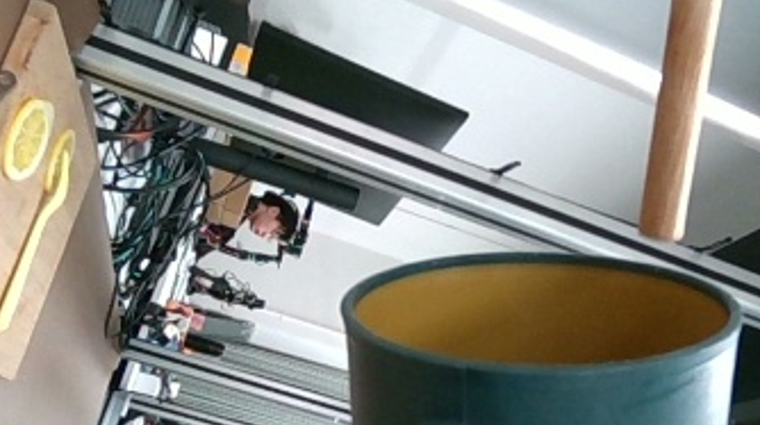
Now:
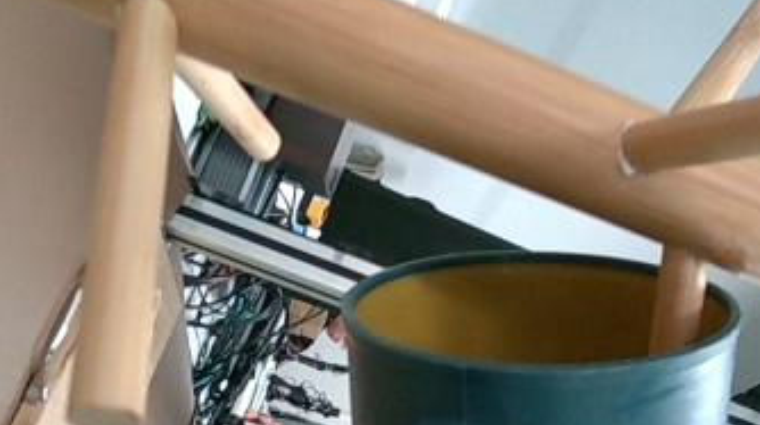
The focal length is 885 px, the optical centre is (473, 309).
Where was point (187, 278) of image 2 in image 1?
[101, 131]
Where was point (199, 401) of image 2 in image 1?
[119, 279]
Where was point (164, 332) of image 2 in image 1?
[80, 186]
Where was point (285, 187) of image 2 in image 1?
[202, 34]
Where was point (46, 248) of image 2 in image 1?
out of view
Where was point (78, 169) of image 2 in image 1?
out of view
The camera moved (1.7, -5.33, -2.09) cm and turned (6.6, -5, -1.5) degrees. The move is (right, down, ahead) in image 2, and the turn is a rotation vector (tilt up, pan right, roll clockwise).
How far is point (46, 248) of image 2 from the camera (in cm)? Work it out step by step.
In image 1: out of view, so can't triangulate
Estimated depth ≈ 53.8 cm
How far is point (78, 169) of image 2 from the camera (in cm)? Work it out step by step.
In image 1: out of view, so can't triangulate
Estimated depth ≈ 54.6 cm
